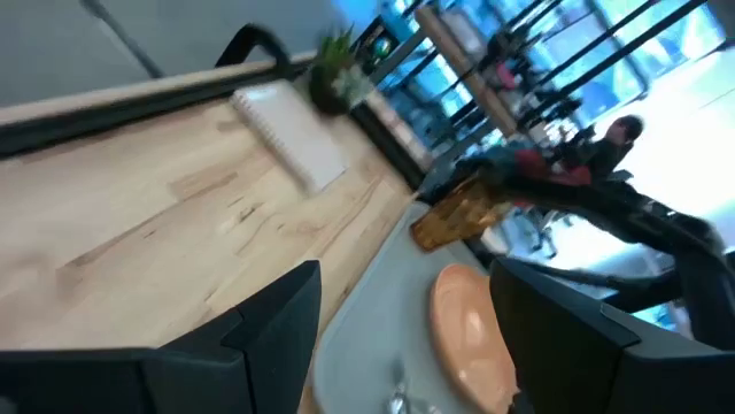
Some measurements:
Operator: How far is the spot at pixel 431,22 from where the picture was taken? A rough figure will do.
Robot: 188 centimeters
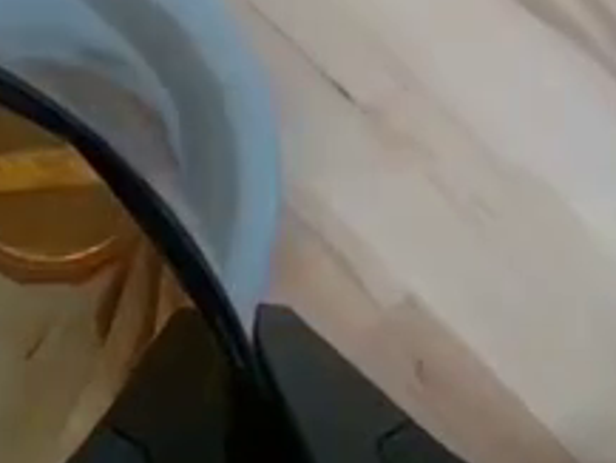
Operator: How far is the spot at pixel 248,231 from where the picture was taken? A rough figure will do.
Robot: 25 centimeters
